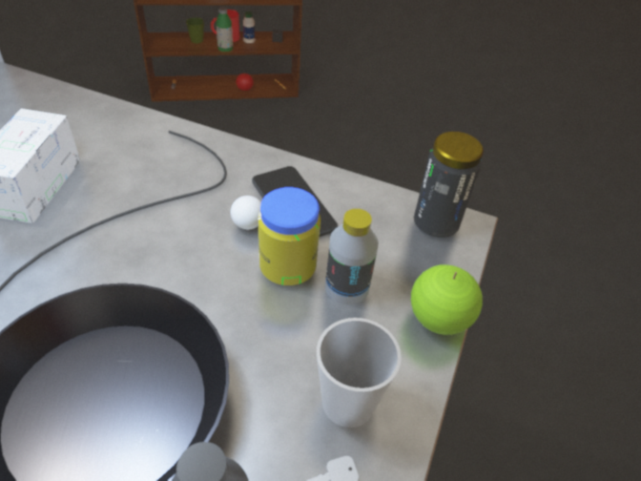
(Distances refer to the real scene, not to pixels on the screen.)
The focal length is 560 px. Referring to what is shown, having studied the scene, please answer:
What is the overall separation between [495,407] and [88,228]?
1103 millimetres

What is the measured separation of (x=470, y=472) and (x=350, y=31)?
7.095 feet

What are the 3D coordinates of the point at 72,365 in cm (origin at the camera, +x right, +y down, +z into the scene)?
(-25.3, 12.7, 57.7)

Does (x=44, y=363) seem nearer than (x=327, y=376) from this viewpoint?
No

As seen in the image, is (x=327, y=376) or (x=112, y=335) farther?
(x=112, y=335)

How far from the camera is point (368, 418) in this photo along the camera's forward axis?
21.68 inches

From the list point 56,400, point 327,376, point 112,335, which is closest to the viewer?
point 327,376

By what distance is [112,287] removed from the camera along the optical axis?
59.9cm

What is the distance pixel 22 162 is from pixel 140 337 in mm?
266

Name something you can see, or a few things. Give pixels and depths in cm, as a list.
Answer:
- box (23, 165): 67.4 cm
- bottle (351, 258): 59.7 cm
- key (339, 470): 51.9 cm

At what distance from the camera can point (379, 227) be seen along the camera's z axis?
748mm

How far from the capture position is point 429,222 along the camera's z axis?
72.1 centimetres

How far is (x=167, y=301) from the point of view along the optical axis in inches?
23.53

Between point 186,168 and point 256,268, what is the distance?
0.21m

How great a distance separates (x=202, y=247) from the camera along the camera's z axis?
70.3 centimetres

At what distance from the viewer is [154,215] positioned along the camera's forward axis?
2.419ft

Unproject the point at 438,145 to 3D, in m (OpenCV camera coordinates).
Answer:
(0.140, -0.112, 0.660)

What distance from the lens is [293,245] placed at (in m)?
0.61
